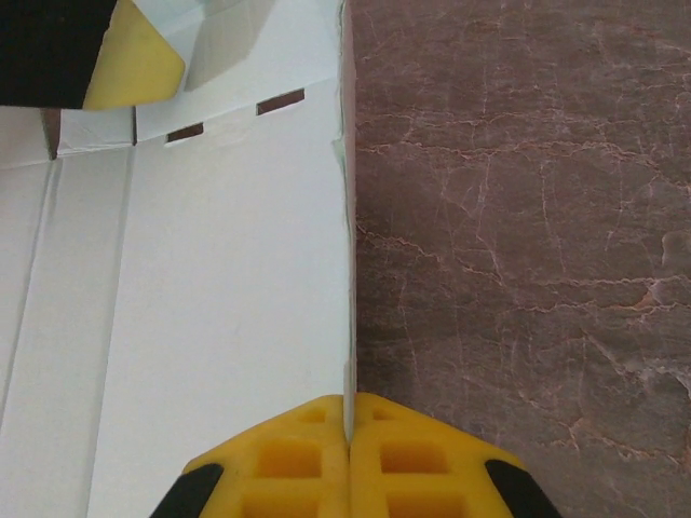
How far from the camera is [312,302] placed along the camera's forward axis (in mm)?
118

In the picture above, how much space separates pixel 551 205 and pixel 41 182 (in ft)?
0.645

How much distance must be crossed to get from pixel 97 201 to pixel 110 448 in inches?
3.23

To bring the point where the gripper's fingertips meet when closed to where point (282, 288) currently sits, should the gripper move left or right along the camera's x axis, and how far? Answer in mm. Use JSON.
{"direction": "left", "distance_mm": 20}

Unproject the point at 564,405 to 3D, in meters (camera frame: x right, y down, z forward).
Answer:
(0.070, 0.049, 0.136)

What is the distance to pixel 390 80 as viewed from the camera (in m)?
0.215

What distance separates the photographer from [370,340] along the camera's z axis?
0.158m

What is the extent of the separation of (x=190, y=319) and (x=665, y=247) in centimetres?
16.6

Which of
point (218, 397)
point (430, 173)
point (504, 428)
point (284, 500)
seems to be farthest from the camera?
point (430, 173)

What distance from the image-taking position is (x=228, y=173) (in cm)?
13.7

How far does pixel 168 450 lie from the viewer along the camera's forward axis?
0.377ft

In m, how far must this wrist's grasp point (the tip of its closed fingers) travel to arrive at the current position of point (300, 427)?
0.021

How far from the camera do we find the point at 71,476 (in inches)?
4.80

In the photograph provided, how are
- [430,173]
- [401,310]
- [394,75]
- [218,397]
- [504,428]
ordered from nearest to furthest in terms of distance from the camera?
[218,397]
[504,428]
[401,310]
[430,173]
[394,75]

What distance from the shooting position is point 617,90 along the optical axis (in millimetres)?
186

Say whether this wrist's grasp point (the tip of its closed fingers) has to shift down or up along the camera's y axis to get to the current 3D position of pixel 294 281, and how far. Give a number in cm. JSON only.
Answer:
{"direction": "up", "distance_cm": 2.8}

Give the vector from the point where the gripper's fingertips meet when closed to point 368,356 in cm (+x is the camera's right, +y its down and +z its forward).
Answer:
(0.7, 0.2, 6.2)

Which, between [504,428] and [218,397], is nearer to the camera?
[218,397]

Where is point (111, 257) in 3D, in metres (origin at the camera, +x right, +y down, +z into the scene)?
(-0.079, 0.001, 0.139)

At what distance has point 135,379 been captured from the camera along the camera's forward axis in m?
0.124

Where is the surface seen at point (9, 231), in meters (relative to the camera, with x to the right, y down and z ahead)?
(-0.125, -0.009, 0.154)

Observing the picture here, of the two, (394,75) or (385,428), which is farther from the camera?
(394,75)

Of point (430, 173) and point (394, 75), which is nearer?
point (430, 173)

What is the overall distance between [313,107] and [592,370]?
12.6cm

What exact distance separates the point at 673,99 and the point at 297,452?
0.680 ft

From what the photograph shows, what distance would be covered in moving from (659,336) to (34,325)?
0.686 feet

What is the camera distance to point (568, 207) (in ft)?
0.545
